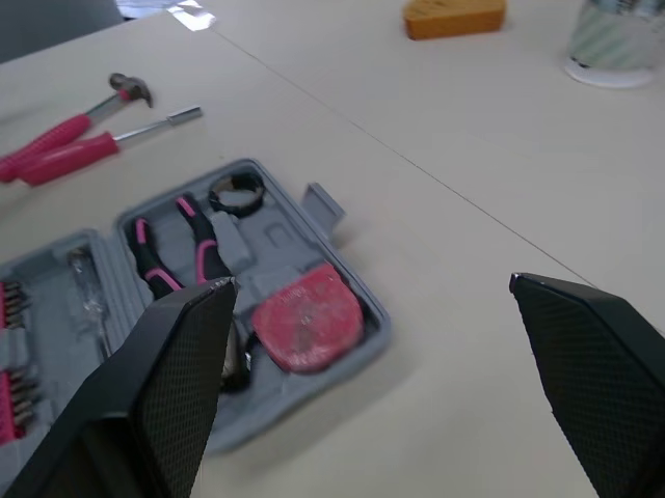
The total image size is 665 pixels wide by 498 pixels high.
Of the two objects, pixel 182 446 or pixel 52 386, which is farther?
pixel 52 386

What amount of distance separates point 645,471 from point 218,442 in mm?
179

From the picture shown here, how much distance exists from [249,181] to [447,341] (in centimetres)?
19.2

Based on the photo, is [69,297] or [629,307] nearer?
[629,307]

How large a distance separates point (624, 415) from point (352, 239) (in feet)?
0.757

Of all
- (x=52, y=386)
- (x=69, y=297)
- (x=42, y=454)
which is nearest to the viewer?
(x=42, y=454)

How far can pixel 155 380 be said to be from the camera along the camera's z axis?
2.37 inches

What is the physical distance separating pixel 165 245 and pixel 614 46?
16.55 inches

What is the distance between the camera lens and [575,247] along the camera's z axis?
0.880ft

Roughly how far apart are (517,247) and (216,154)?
269 mm

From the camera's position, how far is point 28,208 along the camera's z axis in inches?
13.97

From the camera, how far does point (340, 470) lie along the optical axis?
0.193 meters

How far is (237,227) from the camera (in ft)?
0.964

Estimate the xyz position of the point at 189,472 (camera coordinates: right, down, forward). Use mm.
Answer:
(-26, 40, 72)

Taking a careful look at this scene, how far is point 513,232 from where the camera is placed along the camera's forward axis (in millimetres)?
281

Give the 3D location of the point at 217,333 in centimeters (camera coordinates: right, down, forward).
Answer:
(-2.5, 1.8, 8.8)

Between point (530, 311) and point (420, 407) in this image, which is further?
point (420, 407)

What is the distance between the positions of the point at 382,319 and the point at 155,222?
0.192 meters

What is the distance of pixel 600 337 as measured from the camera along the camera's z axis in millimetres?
68

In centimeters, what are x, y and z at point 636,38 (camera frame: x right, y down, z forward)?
(26.3, -18.2, 34.9)

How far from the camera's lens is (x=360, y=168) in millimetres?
342

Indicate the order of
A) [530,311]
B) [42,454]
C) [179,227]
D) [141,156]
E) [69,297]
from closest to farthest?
[42,454] → [530,311] → [69,297] → [179,227] → [141,156]

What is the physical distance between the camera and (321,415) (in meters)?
0.210
